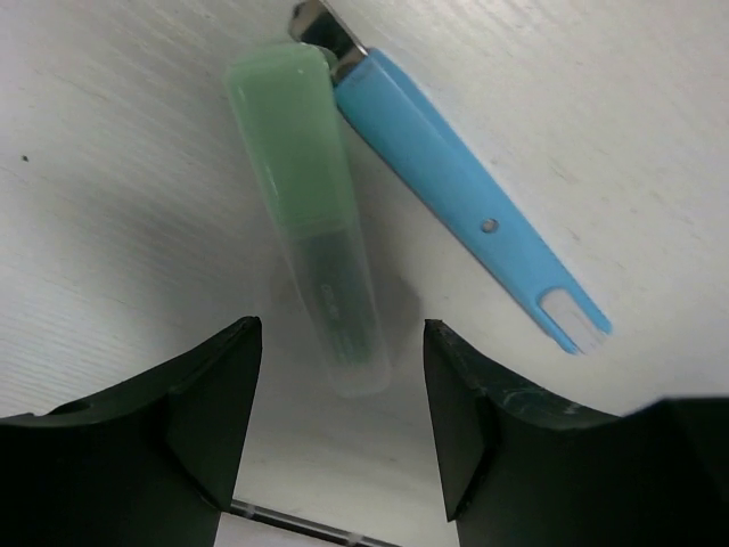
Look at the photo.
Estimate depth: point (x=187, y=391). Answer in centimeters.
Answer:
Its depth is about 8.7 cm.
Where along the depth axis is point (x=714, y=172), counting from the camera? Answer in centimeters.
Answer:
Maybe 13.6 cm.
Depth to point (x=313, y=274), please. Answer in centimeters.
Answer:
I'd estimate 13.0 cm.
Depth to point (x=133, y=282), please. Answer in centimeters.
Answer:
Approximately 14.4 cm.
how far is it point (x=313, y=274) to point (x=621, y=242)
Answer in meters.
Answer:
Best guess: 0.103 m.
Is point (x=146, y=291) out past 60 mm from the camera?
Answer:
Yes
